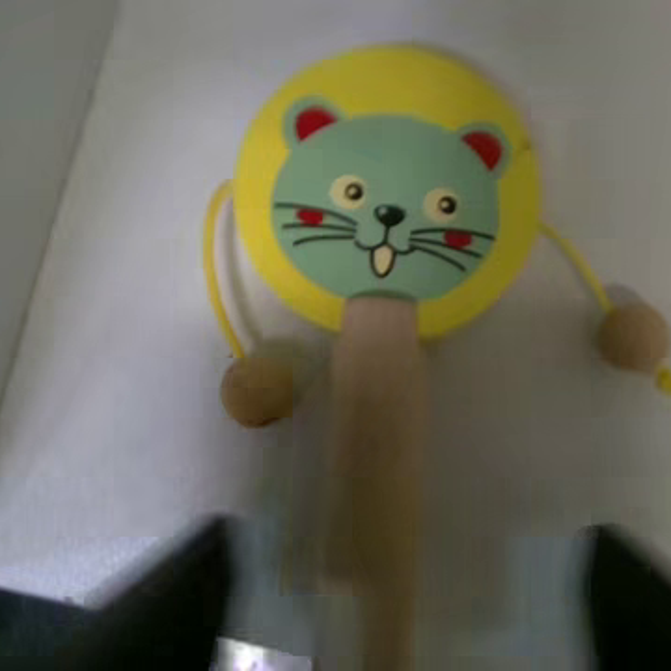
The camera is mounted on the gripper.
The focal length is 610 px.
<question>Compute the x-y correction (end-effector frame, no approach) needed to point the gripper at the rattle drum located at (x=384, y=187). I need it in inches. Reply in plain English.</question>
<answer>0.2 inches to the left and 1.8 inches up in the end effector's frame.</answer>
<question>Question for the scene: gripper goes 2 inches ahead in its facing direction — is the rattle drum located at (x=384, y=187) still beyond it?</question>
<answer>no</answer>
